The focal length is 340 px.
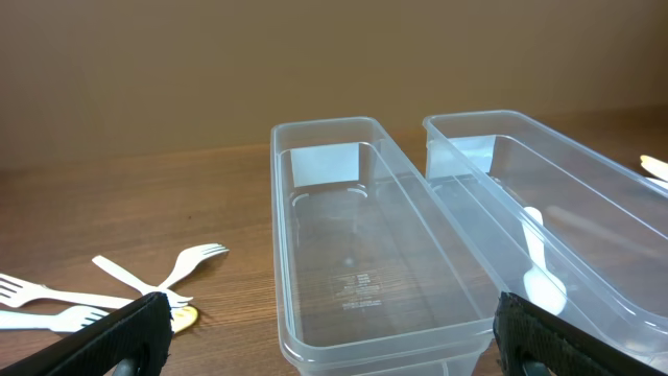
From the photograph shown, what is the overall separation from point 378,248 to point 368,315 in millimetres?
88

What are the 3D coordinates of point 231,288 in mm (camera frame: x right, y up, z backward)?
(-100, -96, -324)

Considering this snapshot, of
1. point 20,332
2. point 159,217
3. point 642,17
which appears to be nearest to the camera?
point 20,332

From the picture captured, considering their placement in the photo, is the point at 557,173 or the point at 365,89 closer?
the point at 557,173

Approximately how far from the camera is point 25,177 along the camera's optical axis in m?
0.53

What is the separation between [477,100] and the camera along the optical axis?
64.6cm

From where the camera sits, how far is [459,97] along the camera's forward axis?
0.64m

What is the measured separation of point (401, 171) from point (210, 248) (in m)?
0.22

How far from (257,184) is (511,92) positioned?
0.51m

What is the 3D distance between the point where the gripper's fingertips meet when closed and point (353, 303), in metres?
0.22

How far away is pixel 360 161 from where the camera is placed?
451mm

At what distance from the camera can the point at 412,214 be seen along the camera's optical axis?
330 millimetres

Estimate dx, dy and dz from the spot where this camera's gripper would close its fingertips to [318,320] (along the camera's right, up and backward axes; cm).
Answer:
(-1.3, -7.9, -19.6)

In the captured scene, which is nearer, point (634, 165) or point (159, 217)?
point (159, 217)

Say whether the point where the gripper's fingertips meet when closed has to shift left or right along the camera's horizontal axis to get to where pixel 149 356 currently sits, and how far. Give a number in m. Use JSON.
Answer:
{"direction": "left", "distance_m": 0.046}

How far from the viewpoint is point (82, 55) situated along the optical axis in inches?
19.37

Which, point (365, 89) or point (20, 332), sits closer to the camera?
point (20, 332)

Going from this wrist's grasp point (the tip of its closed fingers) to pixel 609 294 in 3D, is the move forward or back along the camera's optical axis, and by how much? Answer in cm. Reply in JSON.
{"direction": "forward", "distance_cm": 10.3}

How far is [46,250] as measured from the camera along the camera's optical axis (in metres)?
0.38

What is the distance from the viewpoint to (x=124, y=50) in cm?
49.8

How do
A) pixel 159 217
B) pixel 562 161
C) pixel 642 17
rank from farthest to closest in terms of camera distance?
pixel 642 17, pixel 159 217, pixel 562 161

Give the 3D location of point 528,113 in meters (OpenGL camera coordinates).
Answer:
(0.392, 0.153, -0.682)

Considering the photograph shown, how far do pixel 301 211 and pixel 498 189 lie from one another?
0.758 ft

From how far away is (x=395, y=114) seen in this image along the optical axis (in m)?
0.63

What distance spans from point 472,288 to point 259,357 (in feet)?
0.55

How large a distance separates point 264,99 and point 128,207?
26.6cm

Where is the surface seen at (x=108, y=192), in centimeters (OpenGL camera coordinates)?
(-32.6, -0.5, -48.3)
